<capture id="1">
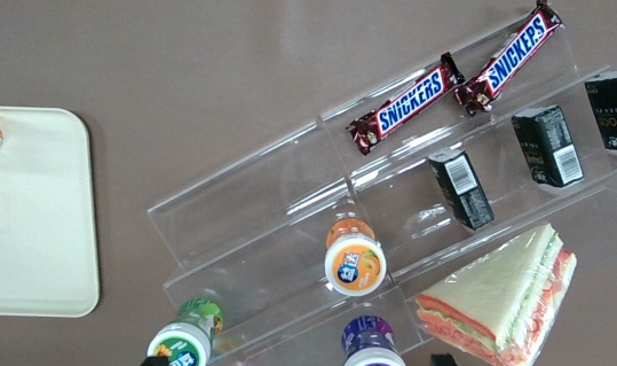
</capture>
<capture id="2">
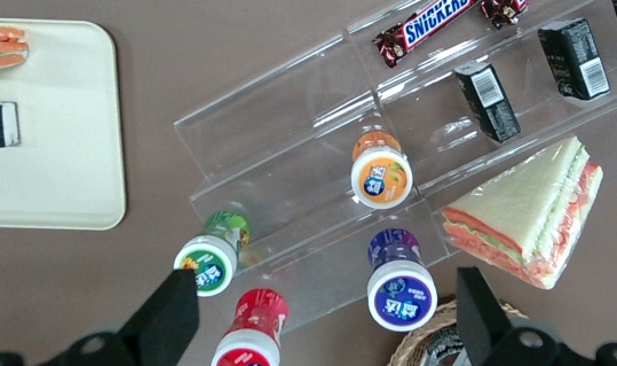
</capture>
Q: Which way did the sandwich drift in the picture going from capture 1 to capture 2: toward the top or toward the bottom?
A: toward the top
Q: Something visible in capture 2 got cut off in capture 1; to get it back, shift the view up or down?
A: down
